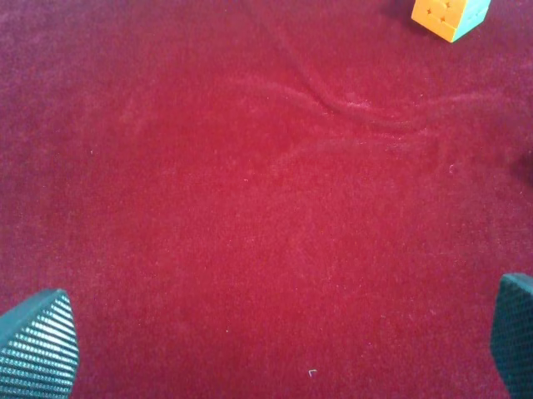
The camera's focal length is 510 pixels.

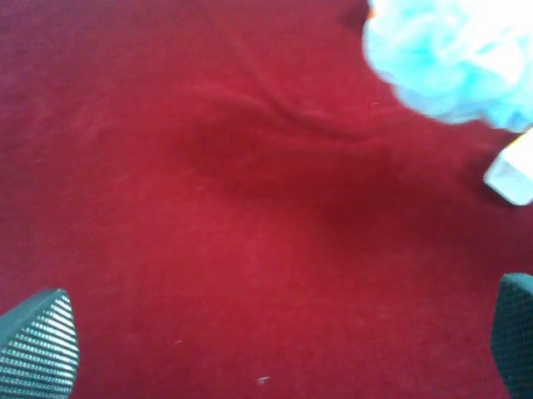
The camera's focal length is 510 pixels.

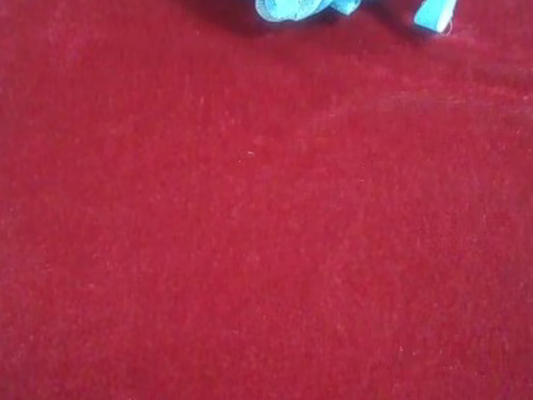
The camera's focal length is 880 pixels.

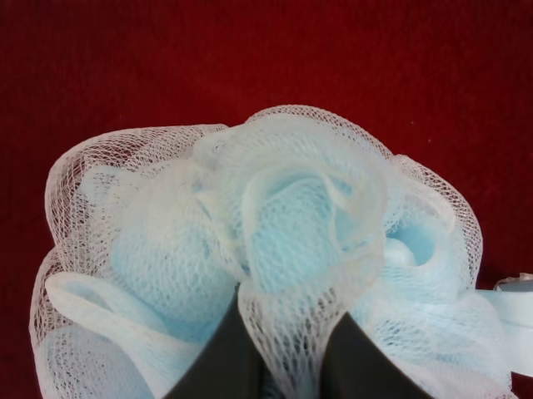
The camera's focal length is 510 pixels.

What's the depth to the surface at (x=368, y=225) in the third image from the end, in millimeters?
434
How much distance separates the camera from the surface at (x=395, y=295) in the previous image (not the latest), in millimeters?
406
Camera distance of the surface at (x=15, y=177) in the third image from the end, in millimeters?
437
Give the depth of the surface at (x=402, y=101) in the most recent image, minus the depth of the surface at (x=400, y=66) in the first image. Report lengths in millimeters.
-320
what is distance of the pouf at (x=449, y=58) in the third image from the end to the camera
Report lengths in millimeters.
291
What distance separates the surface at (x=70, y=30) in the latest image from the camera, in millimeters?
243
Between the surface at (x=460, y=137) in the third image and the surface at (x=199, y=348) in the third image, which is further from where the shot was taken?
surface at (x=460, y=137) in the third image
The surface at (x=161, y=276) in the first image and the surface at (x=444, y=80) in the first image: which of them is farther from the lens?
surface at (x=444, y=80) in the first image
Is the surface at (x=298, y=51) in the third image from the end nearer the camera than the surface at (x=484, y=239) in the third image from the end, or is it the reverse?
surface at (x=484, y=239) in the third image from the end
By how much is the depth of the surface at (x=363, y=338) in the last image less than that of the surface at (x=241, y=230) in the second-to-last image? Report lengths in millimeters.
337
